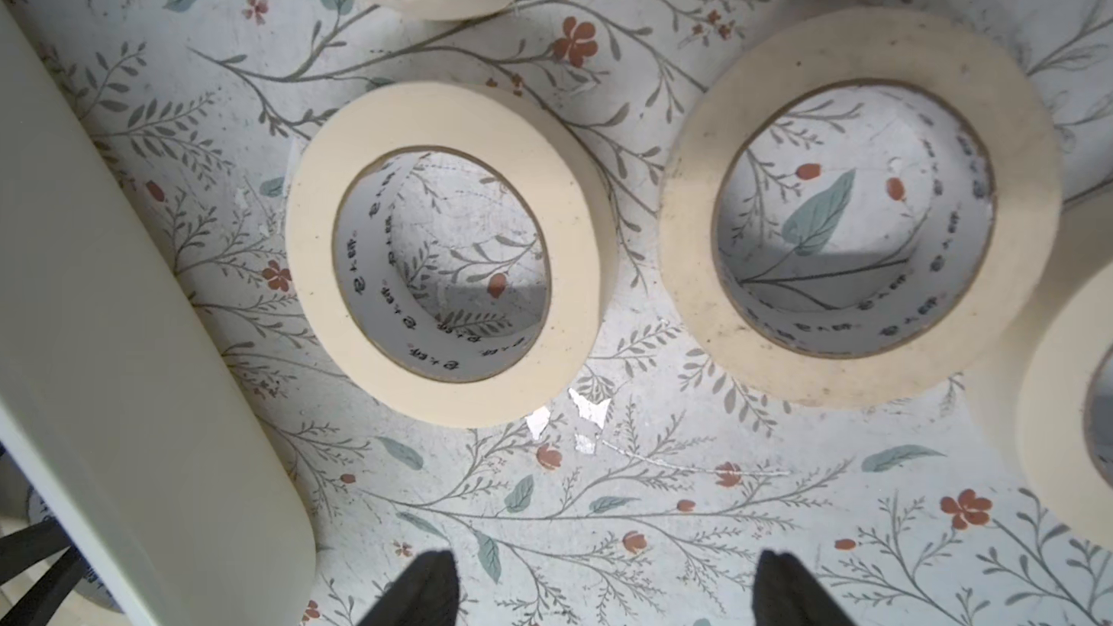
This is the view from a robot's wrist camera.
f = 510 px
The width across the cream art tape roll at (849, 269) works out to 4.6 inches.
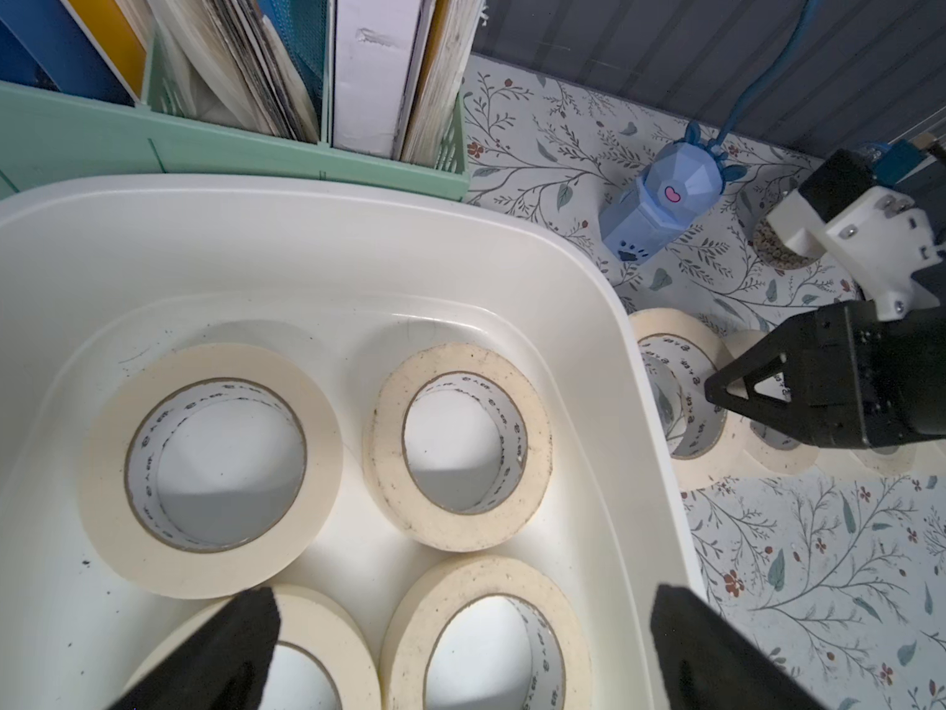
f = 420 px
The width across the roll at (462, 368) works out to 4.5 inches.
